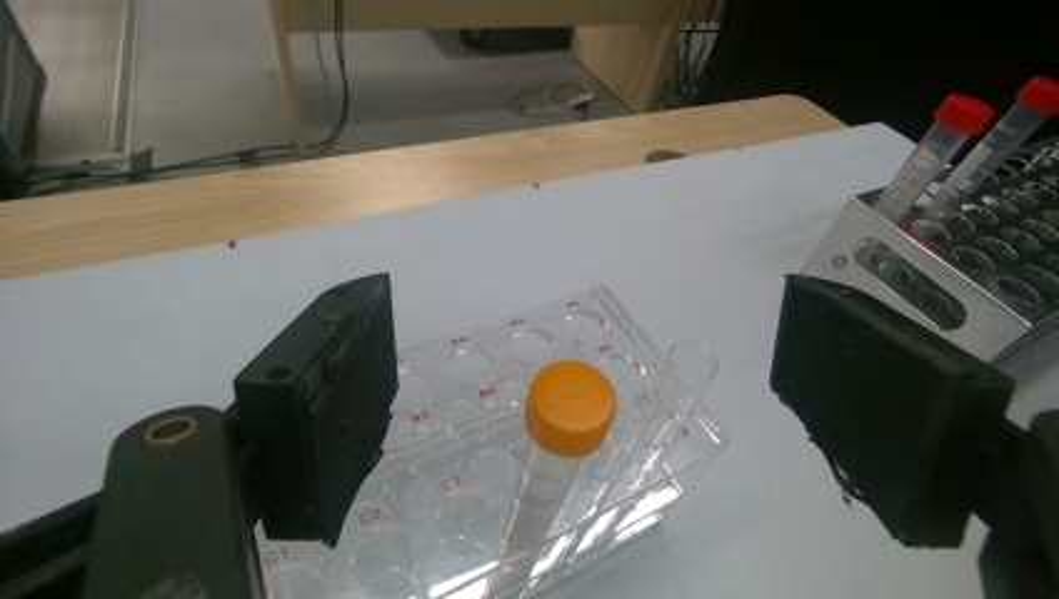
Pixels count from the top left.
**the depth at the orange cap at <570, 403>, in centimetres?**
12.4

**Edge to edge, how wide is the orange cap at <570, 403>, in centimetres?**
2.0

